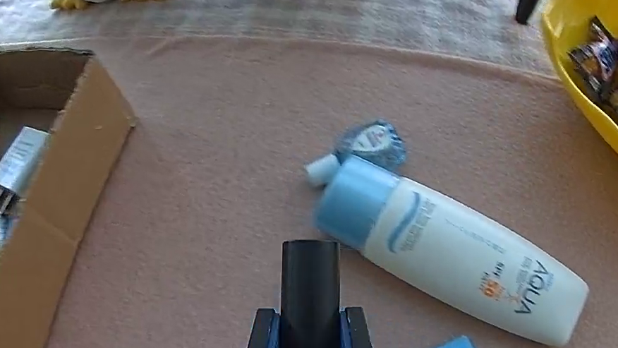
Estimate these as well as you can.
> Where in the image do you see the cardboard box, and how far from the camera (in cm)?
(46, 228), 20.5 cm
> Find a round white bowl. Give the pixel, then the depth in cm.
I can't tell, because I don't see any round white bowl.
> At which pixel can you see a white sunscreen bottle, and how far away, in cm?
(455, 256), 19.1 cm
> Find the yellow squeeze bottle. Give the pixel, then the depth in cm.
I can't spot any yellow squeeze bottle.
